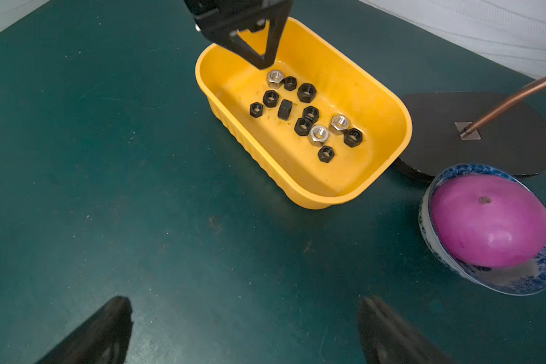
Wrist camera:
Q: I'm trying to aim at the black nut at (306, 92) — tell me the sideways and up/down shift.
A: right by 99 mm, up by 36 mm
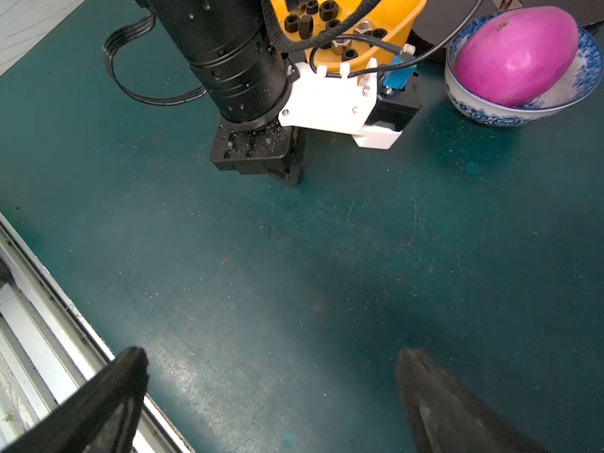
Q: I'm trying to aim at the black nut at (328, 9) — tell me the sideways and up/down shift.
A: right by 81 mm, up by 162 mm
